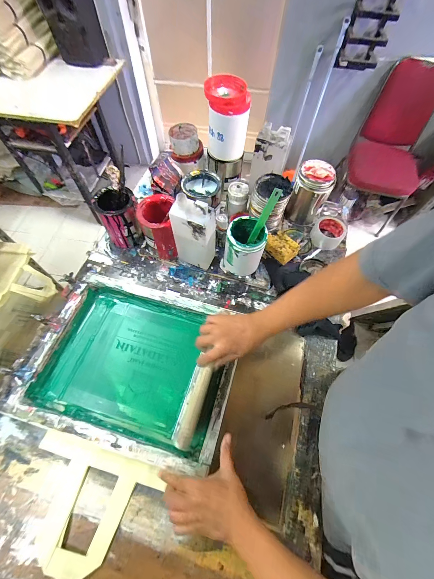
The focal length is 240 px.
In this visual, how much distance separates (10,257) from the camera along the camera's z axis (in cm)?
115.4

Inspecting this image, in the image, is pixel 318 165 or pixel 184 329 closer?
pixel 184 329

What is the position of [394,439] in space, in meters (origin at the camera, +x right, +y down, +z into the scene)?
(0.169, 0.143, 0.229)

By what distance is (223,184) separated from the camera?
772mm

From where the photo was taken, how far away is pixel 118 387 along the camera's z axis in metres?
0.57

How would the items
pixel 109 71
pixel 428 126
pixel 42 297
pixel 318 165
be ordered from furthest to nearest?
pixel 428 126 → pixel 109 71 → pixel 42 297 → pixel 318 165

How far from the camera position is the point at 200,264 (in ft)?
2.25

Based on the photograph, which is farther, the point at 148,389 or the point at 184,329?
the point at 184,329

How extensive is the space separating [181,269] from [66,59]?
162.3 cm

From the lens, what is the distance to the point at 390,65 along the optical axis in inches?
54.81

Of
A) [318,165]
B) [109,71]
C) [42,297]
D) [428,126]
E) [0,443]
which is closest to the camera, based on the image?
[0,443]

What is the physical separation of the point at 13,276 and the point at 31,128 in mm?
768

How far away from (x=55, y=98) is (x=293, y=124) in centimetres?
175.3

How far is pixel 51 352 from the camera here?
0.58 metres

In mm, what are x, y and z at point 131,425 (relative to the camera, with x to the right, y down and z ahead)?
(-189, 300, 532)

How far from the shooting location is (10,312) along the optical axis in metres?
1.51

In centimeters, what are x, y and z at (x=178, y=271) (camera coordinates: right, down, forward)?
(-11.3, -5.3, 71.3)

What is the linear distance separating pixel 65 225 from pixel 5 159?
1.733 ft

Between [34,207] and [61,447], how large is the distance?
7.164 ft

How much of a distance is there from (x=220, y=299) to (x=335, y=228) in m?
0.45

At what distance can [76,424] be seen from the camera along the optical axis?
494mm

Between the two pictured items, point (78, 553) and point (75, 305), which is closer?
point (78, 553)

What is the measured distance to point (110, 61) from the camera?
1423 millimetres
